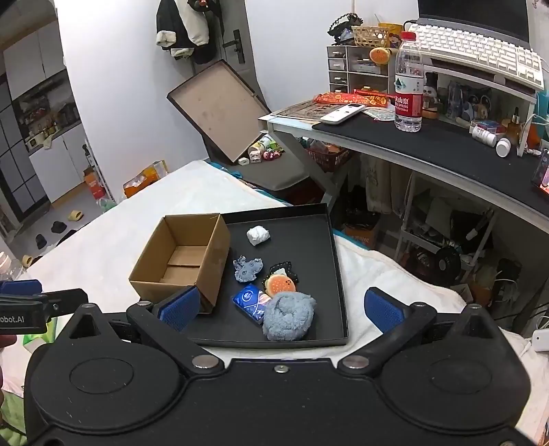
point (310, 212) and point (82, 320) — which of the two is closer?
point (82, 320)

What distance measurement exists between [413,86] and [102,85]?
184.2cm

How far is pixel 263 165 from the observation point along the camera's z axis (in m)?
1.015

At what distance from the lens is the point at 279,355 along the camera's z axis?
391 mm

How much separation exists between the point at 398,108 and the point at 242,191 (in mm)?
524

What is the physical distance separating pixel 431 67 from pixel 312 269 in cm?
53.9

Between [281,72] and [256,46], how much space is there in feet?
0.768

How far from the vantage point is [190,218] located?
567 mm

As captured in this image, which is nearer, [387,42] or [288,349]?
[288,349]

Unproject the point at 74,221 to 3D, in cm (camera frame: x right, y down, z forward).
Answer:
(-187.2, -4.8, 175.3)

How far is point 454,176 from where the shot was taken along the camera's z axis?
0.344 m

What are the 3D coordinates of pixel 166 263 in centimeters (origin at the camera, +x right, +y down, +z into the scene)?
(-27.7, 8.9, 56.7)

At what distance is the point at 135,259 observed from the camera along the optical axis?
0.625m

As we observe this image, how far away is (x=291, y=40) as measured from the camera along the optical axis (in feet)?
3.063

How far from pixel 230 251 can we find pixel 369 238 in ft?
2.009

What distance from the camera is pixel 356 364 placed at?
0.055 meters

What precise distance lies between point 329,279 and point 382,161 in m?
0.466

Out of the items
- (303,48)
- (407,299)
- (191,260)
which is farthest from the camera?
(303,48)

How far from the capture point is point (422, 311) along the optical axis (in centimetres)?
8.0

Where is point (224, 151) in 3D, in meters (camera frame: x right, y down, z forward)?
(-0.237, -0.313, 1.016)

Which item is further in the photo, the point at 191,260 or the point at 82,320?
the point at 191,260

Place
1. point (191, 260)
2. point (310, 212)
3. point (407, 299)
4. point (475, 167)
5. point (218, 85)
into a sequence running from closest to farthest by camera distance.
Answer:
point (475, 167)
point (407, 299)
point (191, 260)
point (310, 212)
point (218, 85)

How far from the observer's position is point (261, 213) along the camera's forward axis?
2.159ft
